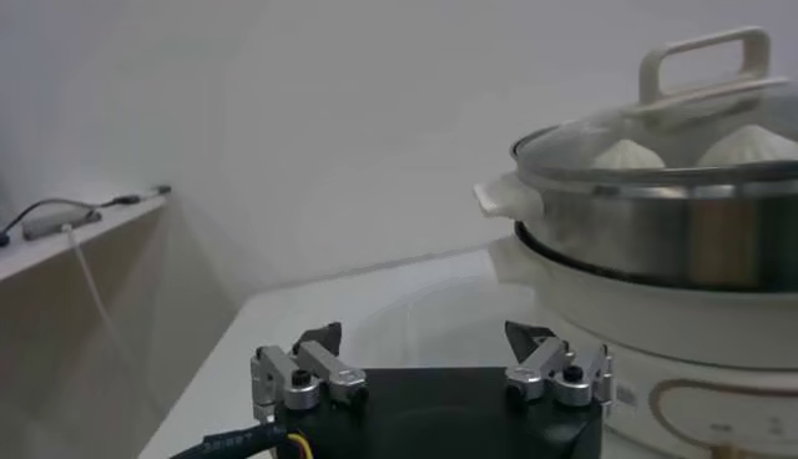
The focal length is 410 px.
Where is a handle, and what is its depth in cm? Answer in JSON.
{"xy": [752, 79], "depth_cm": 30.4}
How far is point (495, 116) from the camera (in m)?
0.67
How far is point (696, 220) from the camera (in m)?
0.22
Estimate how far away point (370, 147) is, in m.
0.68
